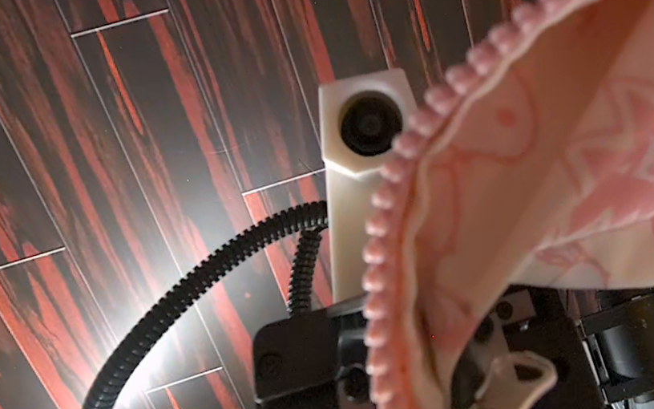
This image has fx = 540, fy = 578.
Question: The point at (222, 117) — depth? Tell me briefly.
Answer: 28.3 inches or so.

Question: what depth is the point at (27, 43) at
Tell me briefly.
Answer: Roughly 27.5 inches from the viewpoint.

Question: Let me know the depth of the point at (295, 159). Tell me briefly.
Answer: Roughly 28.9 inches.

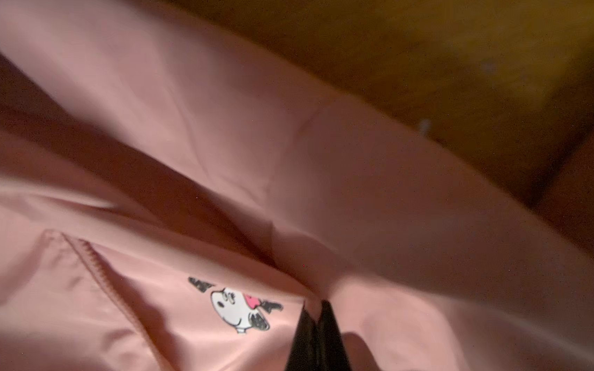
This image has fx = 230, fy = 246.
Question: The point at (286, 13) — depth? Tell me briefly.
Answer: 3.0 inches or so.

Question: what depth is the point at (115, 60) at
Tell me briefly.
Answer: Roughly 3.0 inches from the viewpoint.

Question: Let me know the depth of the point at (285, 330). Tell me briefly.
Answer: Roughly 4.8 inches.

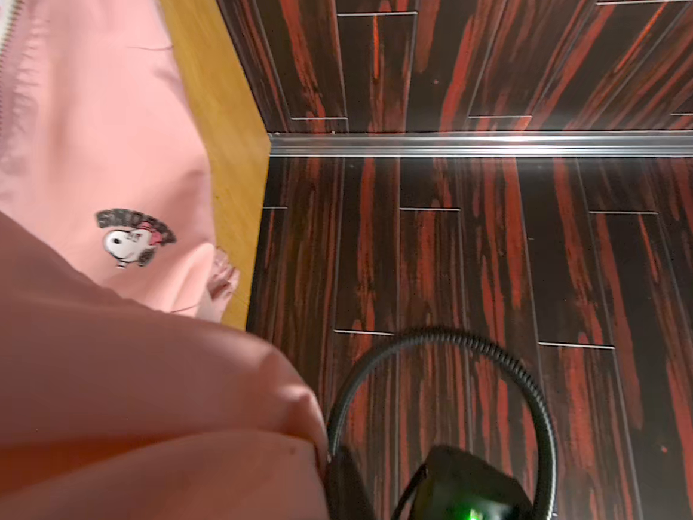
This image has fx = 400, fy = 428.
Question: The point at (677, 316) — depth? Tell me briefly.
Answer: 27.2 inches or so.

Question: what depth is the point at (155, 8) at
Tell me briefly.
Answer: Roughly 10.1 inches from the viewpoint.

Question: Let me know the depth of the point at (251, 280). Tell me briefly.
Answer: Roughly 29.6 inches.

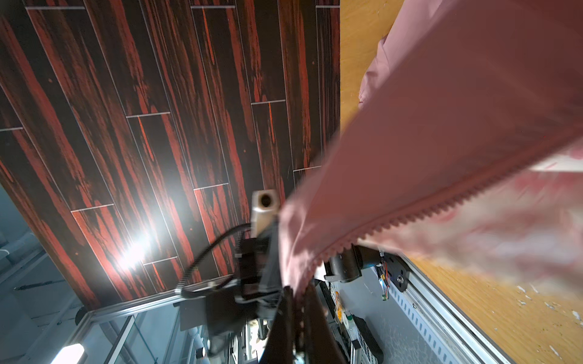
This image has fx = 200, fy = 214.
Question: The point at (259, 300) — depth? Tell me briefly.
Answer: 9.3 inches or so.

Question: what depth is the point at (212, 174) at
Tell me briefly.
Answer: Roughly 26.4 inches from the viewpoint.

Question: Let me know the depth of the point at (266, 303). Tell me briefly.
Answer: Roughly 9.4 inches.

